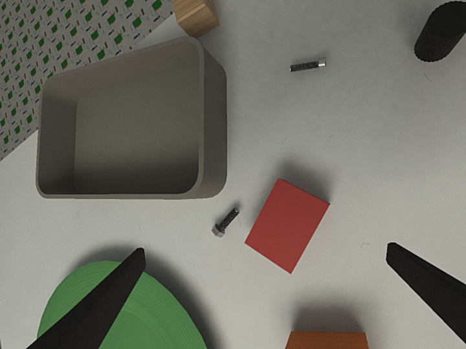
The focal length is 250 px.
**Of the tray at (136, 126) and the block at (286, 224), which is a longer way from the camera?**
tray

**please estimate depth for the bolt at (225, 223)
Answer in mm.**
182

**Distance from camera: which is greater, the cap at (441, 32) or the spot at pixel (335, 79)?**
spot at pixel (335, 79)

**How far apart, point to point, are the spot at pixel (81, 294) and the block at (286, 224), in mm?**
207

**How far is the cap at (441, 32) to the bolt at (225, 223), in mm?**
165

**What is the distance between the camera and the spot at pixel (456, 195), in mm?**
136

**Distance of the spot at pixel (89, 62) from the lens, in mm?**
1645

